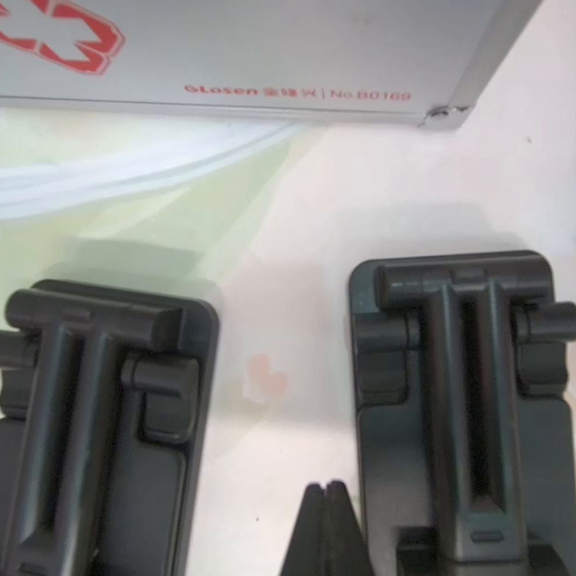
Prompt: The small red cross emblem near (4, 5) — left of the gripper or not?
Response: yes

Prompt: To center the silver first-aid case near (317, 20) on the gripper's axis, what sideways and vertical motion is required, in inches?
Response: left by 0.1 inches, up by 3.8 inches

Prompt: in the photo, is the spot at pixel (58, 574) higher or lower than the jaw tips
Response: lower

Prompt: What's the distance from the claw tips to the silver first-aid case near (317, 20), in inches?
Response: roughly 4.2 inches

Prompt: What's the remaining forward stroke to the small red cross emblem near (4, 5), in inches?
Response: roughly 1.6 inches

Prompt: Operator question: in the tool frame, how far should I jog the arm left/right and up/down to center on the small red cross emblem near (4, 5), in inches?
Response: left by 2.9 inches, up by 4.0 inches

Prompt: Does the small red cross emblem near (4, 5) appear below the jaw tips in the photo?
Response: no

